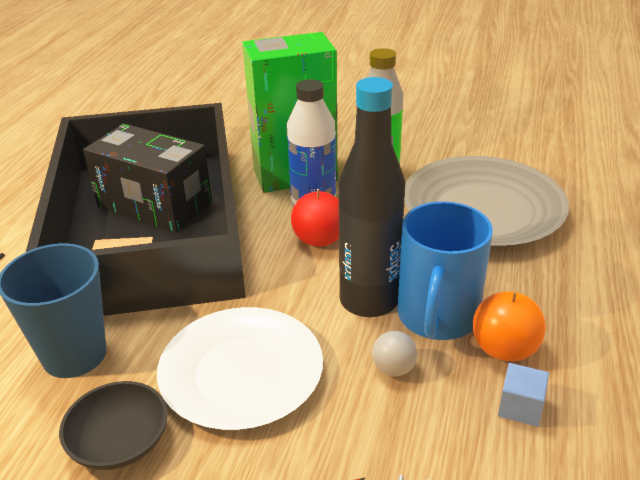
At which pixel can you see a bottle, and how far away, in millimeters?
(311, 142), 787 millimeters

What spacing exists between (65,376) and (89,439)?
0.269 ft

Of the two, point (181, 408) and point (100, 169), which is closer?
point (181, 408)

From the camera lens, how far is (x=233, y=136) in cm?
100.4

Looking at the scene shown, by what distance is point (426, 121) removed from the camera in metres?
1.027

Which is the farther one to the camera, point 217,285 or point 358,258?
point 217,285

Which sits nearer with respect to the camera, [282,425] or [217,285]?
[282,425]

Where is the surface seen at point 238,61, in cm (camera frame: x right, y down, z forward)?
(-13.9, -30.4, 121.7)

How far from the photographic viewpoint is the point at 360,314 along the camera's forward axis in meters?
0.701

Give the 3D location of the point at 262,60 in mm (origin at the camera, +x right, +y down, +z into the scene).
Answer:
(-63, -197, 784)

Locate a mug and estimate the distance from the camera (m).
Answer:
[442,268], 0.619 m

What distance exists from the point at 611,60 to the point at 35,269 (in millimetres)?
973

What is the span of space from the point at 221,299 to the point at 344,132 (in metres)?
0.377

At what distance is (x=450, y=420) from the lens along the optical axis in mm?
598

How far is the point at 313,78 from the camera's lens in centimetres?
81.3

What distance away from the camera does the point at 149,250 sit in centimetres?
67.4

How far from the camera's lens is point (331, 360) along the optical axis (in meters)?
0.656

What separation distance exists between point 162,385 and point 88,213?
31.5cm

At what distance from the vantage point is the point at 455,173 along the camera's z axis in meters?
0.889
